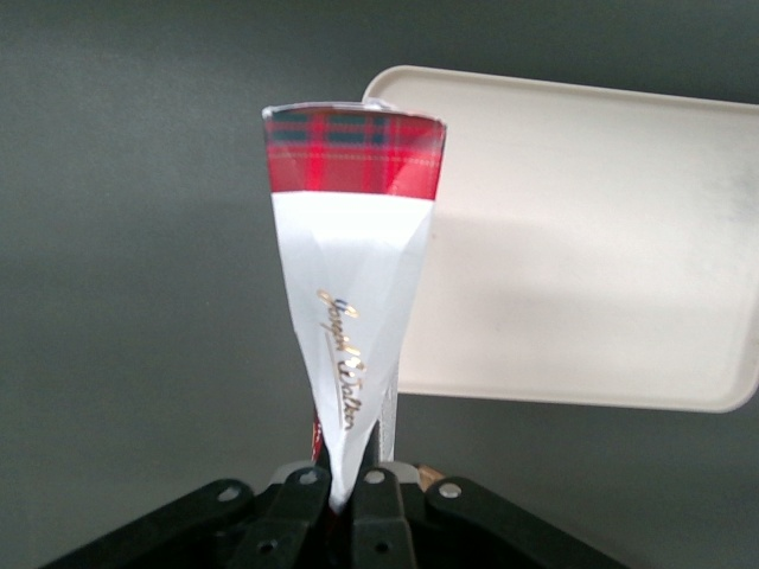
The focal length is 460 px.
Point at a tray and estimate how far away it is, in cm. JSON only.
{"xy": [591, 273], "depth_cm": 39.6}
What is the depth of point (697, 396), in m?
0.42
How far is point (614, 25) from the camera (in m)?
0.36
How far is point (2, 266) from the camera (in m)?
0.38
